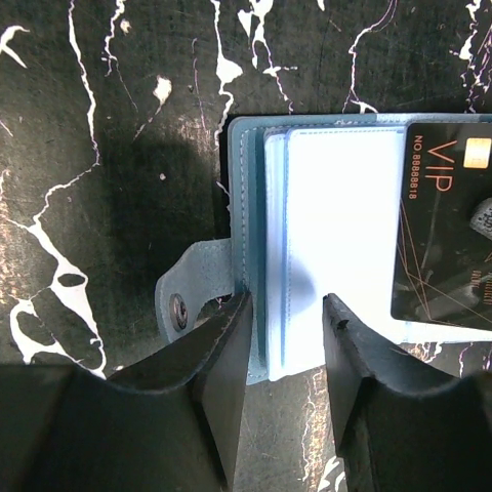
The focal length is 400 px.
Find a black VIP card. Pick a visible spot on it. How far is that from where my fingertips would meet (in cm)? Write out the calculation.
Where the fingertips would meet: at (285, 301), depth ≈ 14.9 cm
Black VIP card: at (456, 279), depth ≈ 16.4 cm
Forward = object depth - fingertip depth = 16.4 - 14.9 = 1.5 cm
Right of the fingertips ≈ 7.0 cm
Down from the fingertips ≈ -0.7 cm
Straight-line distance = sqrt(forward^2 + right^2 + down^2) = sqrt(1.5^2 + 7.0^2 + (-0.7)^2) = 7.2 cm
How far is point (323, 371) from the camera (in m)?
0.18
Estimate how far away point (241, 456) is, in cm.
18.1
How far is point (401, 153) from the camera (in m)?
0.15
